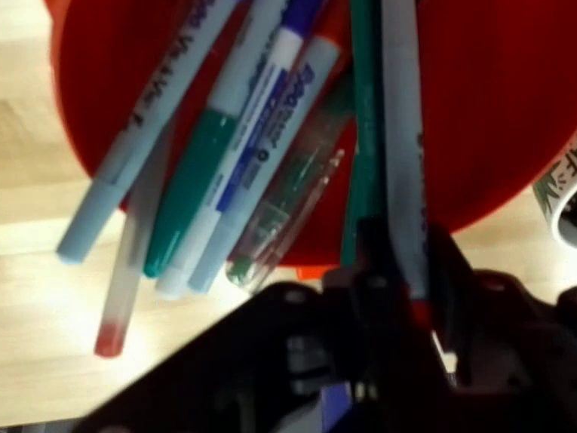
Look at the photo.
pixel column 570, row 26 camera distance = 0.145 m
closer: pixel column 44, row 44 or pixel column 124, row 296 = pixel column 124, row 296
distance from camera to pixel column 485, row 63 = 0.179 m
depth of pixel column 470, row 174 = 0.184 m
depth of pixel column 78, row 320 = 0.369 m
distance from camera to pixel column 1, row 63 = 0.210 m
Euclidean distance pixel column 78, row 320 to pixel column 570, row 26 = 0.331 m
